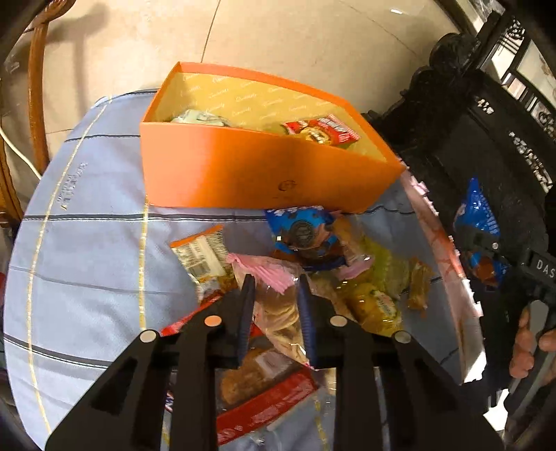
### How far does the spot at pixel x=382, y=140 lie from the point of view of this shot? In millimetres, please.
~292 mm

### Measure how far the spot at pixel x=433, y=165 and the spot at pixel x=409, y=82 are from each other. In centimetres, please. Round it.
~24 cm

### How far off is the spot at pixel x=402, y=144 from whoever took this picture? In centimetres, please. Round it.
~48 cm

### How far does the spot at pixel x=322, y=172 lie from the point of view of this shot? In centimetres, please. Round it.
~22 cm

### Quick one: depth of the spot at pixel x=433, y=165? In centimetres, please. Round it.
~42 cm

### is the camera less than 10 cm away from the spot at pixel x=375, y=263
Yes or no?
No

